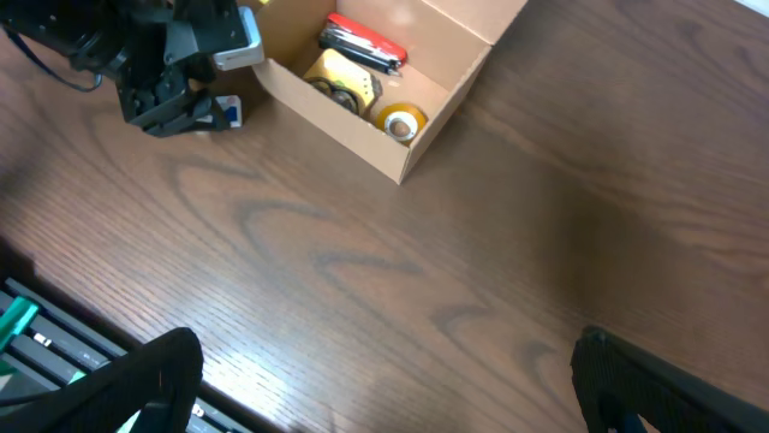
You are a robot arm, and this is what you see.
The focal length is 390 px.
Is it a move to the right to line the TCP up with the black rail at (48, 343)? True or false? false
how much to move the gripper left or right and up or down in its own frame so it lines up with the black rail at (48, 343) 30.7 centimeters to the left, then 18.4 centimeters down
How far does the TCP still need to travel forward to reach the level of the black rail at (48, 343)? 20.0 centimeters
